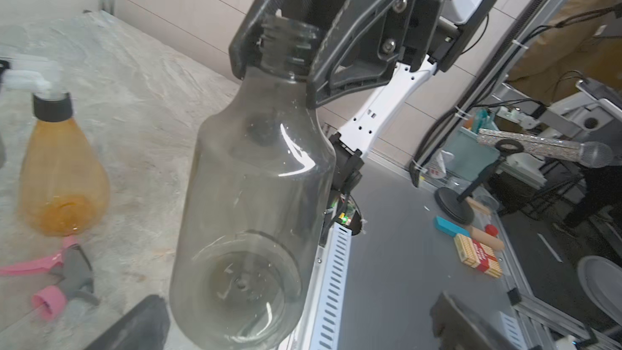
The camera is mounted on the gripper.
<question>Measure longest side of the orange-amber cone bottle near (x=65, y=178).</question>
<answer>~15.9 cm.</answer>
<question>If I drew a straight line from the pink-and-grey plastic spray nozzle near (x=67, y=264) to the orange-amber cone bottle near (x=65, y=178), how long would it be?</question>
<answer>~9.6 cm.</answer>
